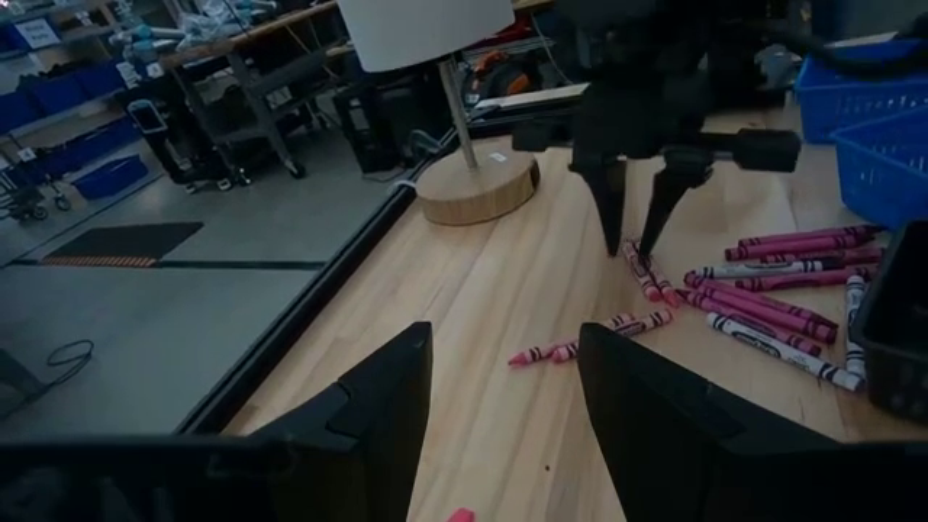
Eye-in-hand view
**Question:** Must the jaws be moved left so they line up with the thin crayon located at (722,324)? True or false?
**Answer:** false

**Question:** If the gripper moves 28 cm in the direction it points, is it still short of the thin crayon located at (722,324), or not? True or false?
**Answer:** false

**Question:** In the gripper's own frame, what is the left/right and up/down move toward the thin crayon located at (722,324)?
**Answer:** right 15.0 cm, down 8.0 cm

